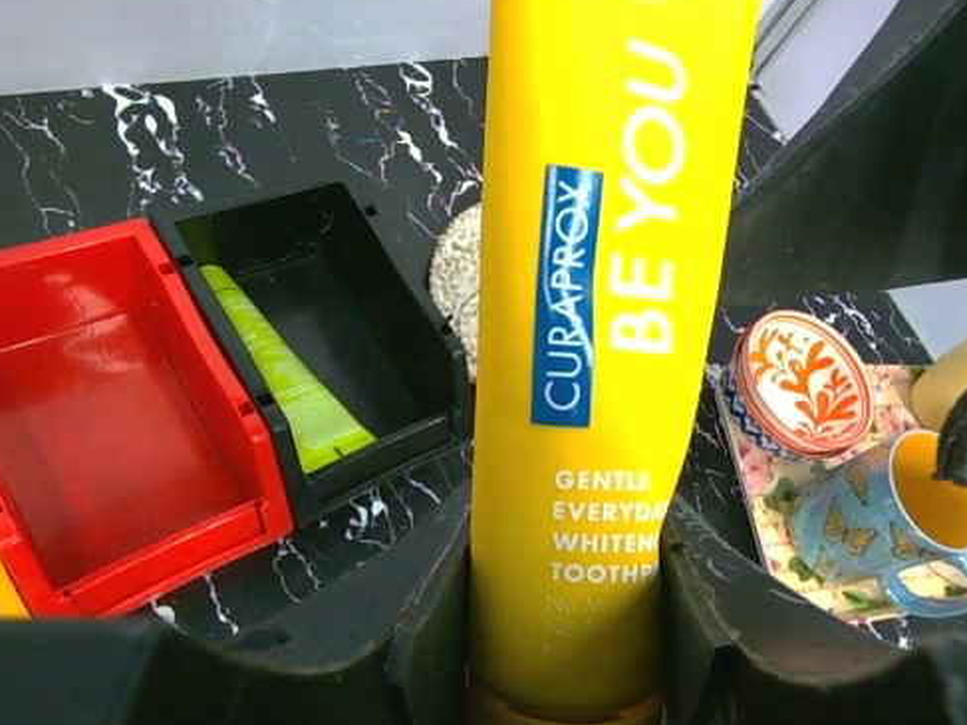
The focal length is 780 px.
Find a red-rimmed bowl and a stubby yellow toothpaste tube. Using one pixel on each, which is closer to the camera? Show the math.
Red-rimmed bowl: at (803, 380), depth ≈ 62.1 cm
Stubby yellow toothpaste tube: at (622, 6), depth ≈ 8.9 cm
Depths: 8.9 < 62.1
Answer: stubby yellow toothpaste tube
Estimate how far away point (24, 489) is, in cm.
39.9
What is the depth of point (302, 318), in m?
0.505
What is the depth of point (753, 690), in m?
0.064
